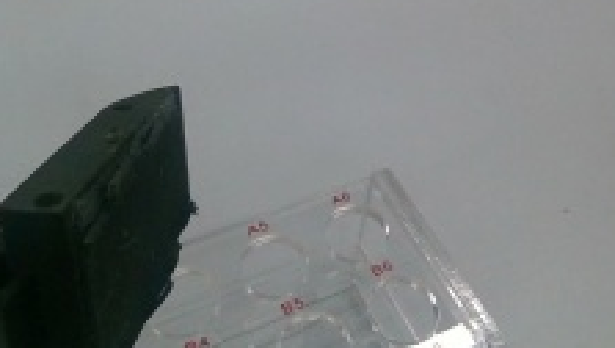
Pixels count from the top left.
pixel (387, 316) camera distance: 15.1 cm
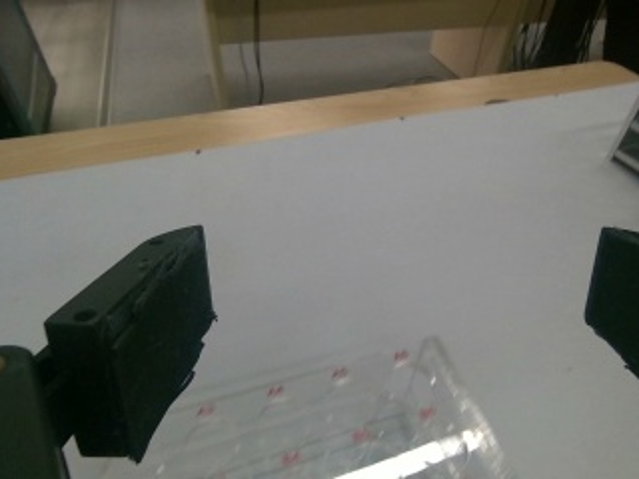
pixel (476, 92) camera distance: 52.0 cm
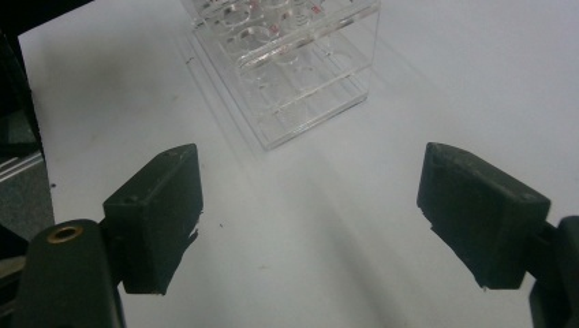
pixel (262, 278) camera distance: 15.9 cm
